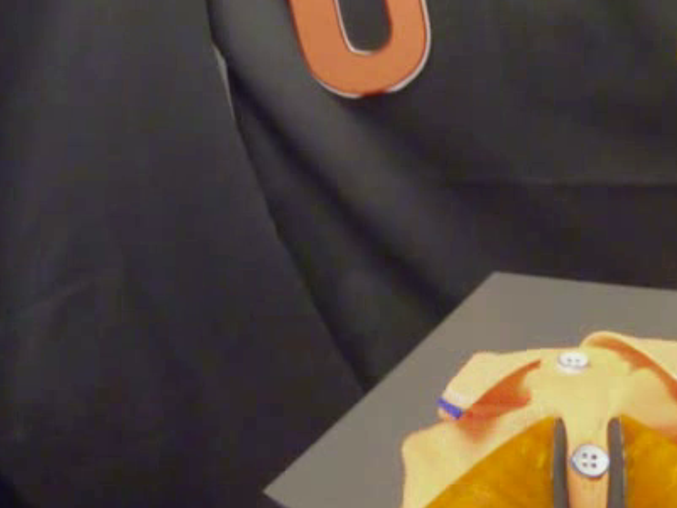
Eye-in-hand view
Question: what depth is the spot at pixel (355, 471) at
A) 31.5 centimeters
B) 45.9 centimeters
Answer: A

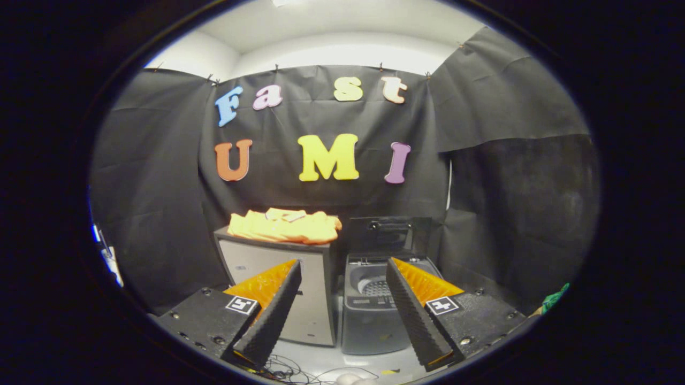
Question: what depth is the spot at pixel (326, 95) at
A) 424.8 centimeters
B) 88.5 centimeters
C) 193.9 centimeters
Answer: B

